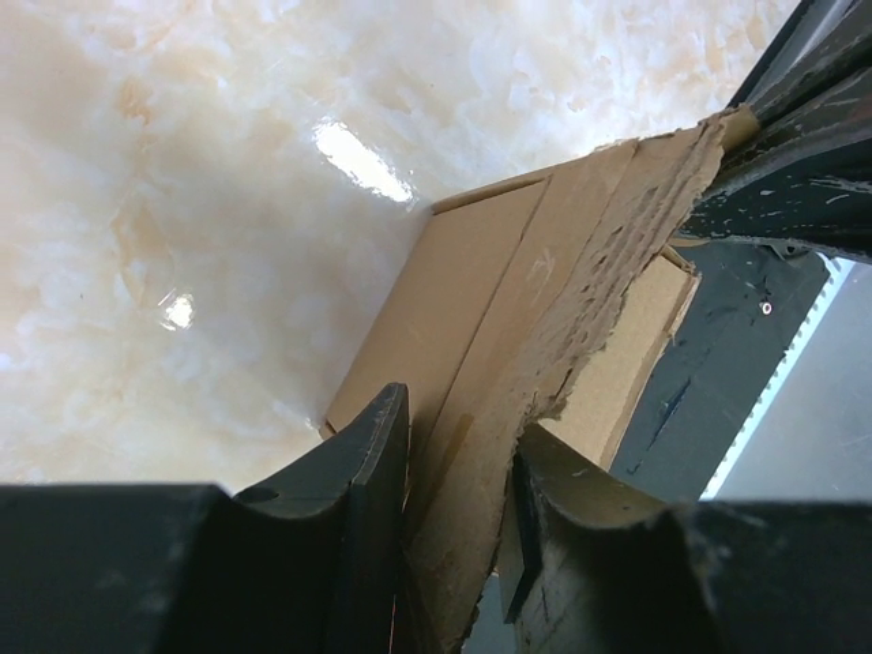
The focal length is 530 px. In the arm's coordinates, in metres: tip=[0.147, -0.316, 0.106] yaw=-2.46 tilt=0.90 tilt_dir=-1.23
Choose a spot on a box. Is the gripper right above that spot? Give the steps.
Box: at (507, 300)
Going straight down, the gripper lands at: (390, 373)
Error right in the image ~ 0.009 m
Error up in the image ~ 0.026 m
Image right, in the arm's axes = (cos(yaw), sin(yaw)) = (cos(-2.46), sin(-2.46)) = (-0.777, -0.630)
Image up, in the arm's axes = (-sin(yaw), cos(yaw)) = (0.630, -0.777)
Move = error right * image right + error up * image up = 0.009 * (-0.777, -0.630) + 0.026 * (0.630, -0.777) = (0.009, -0.026) m
Target = tip + move = (0.147, -0.316) + (0.009, -0.026) = (0.156, -0.342) m
Distance to move = sqrt(0.009**2 + (-0.026)**2) = 0.028 m
Lined up (within 0.02 m)? 0.028 >= 0.02, so no
